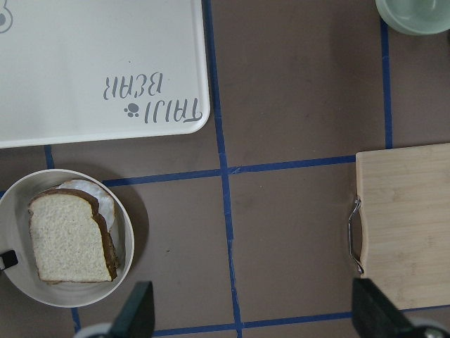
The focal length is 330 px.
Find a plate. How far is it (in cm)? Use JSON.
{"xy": [63, 295], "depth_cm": 47.7}
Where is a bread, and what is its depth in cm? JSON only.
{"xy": [71, 239], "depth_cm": 43.8}
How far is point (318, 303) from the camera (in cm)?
49.3
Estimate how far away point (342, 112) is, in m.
0.457
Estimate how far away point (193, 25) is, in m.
0.437
